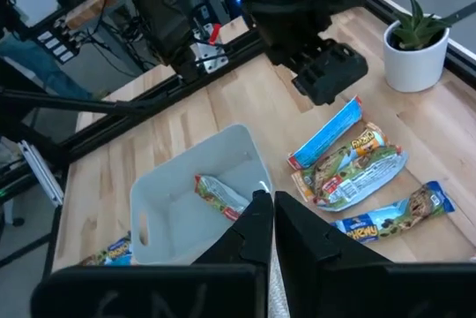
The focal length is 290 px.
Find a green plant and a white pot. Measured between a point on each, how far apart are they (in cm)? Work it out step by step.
Green plant: at (420, 26), depth ~ 35.7 cm
White pot: at (413, 66), depth ~ 37.1 cm
Gap in the image plane ~ 4.6 cm
Depth gap = 37.1 - 35.7 = 1.4 cm
Distance = sqrt(gap in the image plane**2 + depth gap**2) = sqrt(4.6**2 + 1.4**2) = 4.8 cm
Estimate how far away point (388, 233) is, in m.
0.309
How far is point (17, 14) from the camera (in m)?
1.414
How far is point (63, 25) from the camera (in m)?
1.449
